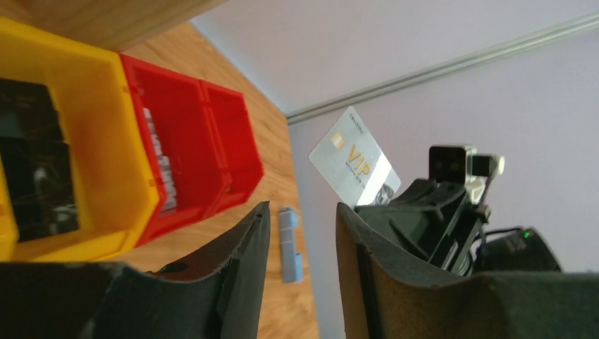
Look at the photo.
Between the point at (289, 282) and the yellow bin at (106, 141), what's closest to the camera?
The yellow bin at (106, 141) is closer.

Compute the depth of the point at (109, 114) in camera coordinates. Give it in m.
It's roughly 0.271 metres from the lens.

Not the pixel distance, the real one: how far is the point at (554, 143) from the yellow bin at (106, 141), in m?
It comes to 0.885 metres.

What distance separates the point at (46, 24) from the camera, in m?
Maybe 0.287 metres.

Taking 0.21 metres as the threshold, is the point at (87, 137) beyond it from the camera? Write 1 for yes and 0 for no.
1

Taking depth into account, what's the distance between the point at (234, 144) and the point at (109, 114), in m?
0.243 metres

